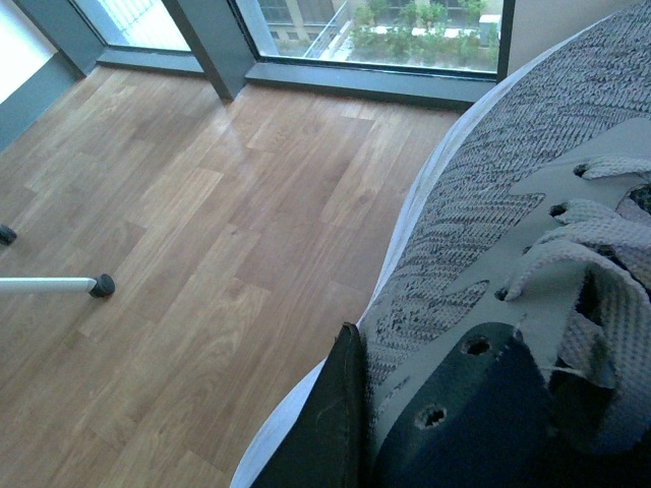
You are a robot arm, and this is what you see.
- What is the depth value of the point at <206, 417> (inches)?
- about 28.8 inches
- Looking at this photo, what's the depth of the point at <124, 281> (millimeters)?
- about 980 millimeters
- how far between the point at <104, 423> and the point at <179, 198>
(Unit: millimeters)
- about 566 millimeters
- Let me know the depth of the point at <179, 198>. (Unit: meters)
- about 1.088 meters
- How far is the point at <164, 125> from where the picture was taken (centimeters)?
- about 131.5 centimeters
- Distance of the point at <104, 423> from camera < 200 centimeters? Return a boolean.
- true
